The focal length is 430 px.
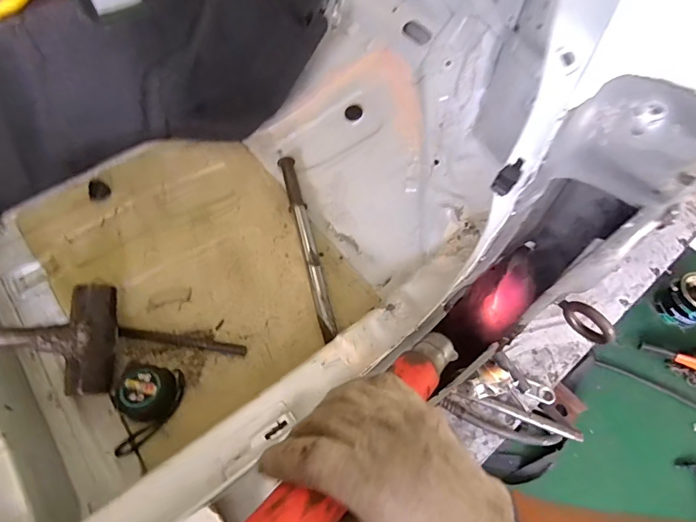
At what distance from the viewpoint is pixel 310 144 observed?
0.73 m

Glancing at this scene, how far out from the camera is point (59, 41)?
2.010 feet

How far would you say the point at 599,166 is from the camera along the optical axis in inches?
11.75

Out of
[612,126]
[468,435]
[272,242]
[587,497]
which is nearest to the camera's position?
[612,126]

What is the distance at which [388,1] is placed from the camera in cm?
73.5

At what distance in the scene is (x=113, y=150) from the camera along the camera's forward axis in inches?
28.11

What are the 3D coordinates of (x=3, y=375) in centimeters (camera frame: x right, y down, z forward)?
(-41.0, 13.7, 51.0)

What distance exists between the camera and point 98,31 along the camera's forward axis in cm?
62.8

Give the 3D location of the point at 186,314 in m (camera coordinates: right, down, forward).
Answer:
(-0.231, 0.076, 0.611)

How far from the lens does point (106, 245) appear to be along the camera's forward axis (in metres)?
0.65

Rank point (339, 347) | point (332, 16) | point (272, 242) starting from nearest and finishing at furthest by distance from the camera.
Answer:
point (339, 347) → point (272, 242) → point (332, 16)

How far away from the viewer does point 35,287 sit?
613mm

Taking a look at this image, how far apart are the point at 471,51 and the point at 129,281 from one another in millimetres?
605

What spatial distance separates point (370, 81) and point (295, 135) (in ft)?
0.52

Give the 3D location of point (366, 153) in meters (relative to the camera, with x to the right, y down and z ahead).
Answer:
(0.030, -0.176, 0.697)

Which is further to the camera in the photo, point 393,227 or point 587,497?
point 587,497

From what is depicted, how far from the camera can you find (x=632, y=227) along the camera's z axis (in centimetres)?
30.4

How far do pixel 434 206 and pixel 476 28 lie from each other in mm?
270

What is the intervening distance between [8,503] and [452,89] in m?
0.73

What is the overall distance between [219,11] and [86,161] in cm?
32.4

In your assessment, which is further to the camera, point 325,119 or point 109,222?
point 325,119

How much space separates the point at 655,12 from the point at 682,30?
0.388 feet
